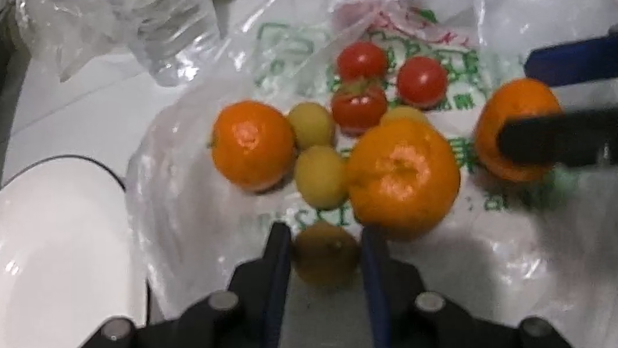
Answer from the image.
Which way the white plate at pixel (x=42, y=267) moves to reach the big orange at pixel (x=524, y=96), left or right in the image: right.
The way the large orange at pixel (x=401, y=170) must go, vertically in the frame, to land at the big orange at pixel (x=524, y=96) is up.
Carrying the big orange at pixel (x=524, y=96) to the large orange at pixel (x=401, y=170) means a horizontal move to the left in the frame.
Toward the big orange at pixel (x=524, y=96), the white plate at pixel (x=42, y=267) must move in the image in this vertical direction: up.
